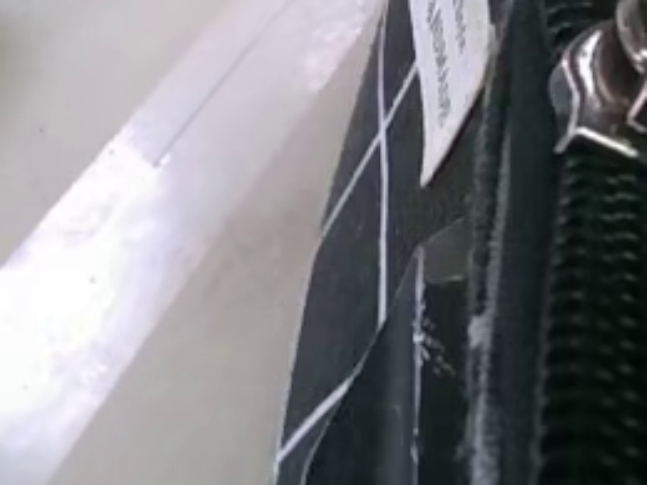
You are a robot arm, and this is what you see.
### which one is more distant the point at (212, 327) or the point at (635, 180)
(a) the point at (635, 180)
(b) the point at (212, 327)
(b) the point at (212, 327)

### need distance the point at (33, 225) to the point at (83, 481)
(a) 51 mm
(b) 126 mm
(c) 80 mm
(c) 80 mm

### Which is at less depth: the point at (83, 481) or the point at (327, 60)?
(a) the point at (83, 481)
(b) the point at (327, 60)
(a) the point at (83, 481)

